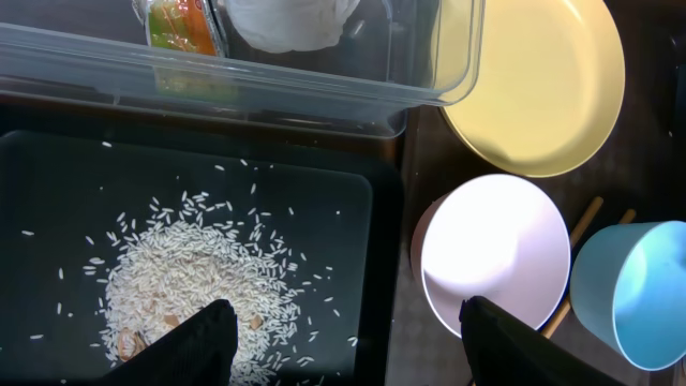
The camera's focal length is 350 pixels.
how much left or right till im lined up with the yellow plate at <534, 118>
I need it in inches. 6.5 in right
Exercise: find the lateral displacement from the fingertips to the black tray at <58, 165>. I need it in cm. 18.3 cm left
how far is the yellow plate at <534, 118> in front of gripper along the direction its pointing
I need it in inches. About 9.1 in
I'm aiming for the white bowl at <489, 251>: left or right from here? Right
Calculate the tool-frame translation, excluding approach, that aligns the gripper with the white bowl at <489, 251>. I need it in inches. 4.7 in right, 3.8 in down
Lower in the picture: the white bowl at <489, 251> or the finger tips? The finger tips
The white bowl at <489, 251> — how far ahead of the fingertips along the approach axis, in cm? About 16.6 cm
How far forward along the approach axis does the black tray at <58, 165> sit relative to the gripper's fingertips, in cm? About 13.4 cm
